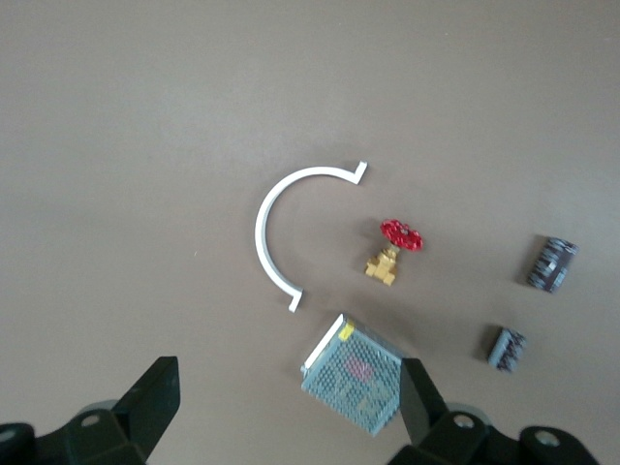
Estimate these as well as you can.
- Looking at this frame, should the TCP go left to align with the red valve? Return a boolean.
- false
- From the tips of the fingers, how far is it to the white curved bracket? A rough figure will do. Tell me briefly.
- I'd put it at 30cm.
- How far forward of the tool tip is the red valve, along the tool axis? A rough figure will do. Tell me briefly.
- Something like 27cm.
- Identify whether the end effector should move up or down in the wrist image to point at the red valve. Tell me briefly.
- Up from the camera's view.
